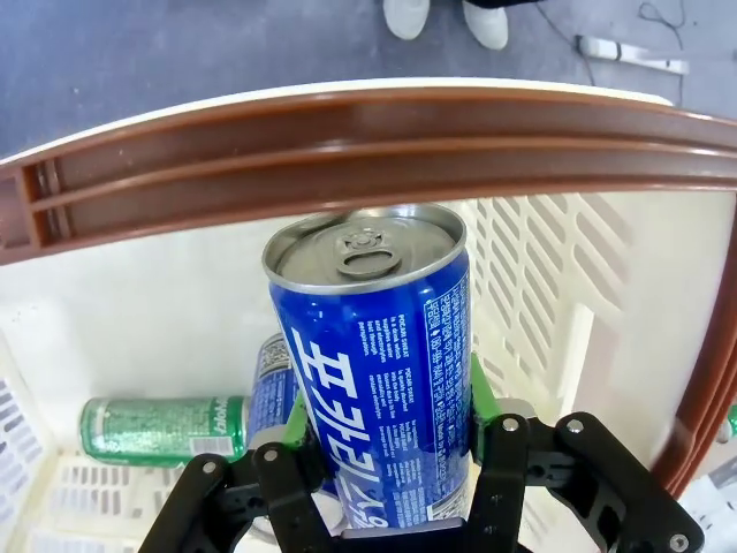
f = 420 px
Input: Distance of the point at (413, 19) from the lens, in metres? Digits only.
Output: 0.969
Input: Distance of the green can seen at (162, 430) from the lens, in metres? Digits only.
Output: 0.249
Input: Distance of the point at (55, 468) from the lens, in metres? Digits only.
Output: 0.268
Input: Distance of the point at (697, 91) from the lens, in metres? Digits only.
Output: 1.126
